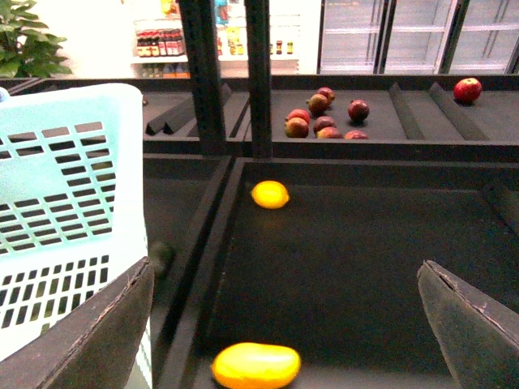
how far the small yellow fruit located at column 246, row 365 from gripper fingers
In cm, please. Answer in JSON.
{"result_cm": 36.9}
